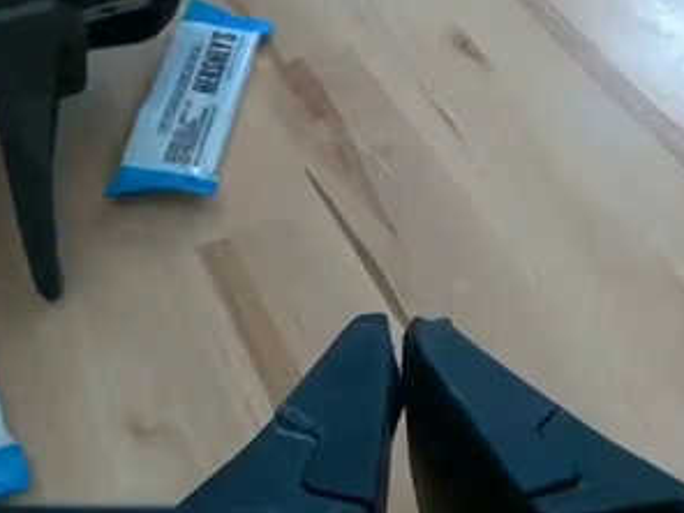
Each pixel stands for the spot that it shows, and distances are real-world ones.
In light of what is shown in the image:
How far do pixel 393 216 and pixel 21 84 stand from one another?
0.393 feet

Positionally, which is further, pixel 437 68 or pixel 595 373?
pixel 437 68

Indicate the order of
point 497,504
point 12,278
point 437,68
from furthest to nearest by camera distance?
point 437,68
point 12,278
point 497,504

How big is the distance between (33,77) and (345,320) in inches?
4.49

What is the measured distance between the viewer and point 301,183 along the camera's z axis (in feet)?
0.831

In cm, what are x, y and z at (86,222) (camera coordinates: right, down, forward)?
(-8.2, -1.1, 24.0)

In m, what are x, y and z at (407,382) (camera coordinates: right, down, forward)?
(0.008, 0.015, 0.093)

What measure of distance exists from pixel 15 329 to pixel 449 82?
0.575ft

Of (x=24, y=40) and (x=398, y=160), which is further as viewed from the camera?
(x=398, y=160)

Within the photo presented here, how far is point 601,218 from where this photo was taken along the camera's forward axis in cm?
25.2

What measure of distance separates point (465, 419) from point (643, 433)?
158 mm

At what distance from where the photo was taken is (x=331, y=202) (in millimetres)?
250

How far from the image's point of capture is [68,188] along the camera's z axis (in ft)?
0.813

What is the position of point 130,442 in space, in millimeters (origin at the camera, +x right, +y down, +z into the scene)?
(-57, 50, 202)

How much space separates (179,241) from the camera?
0.782 ft

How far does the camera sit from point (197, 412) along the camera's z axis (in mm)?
207

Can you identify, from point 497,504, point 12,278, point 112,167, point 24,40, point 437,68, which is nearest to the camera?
point 497,504

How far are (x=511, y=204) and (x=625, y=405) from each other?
0.075 metres

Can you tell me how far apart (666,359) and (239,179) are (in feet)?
0.480

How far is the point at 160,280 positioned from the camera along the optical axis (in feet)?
0.754

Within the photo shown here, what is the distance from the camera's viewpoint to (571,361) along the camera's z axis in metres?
0.222

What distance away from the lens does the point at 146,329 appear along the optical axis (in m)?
0.221

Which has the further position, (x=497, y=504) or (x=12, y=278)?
(x=12, y=278)
